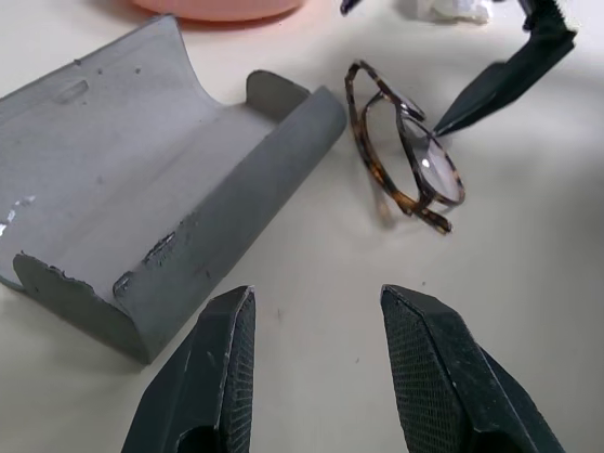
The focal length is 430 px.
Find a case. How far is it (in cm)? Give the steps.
Position in the image: (118, 207)
Endpoints: (35, 80), (243, 253)
Size in pixels = sqrt((243 - 35)^2 + (253 - 80)^2) = 271 px
Physical size: about 10.9 cm
Distance from the camera = focal length * physical size / size in pixels = 430 * 10.9 / 271 = 17.3 cm
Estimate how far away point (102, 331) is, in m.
0.139
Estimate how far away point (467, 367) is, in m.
0.068
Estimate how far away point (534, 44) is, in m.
0.199
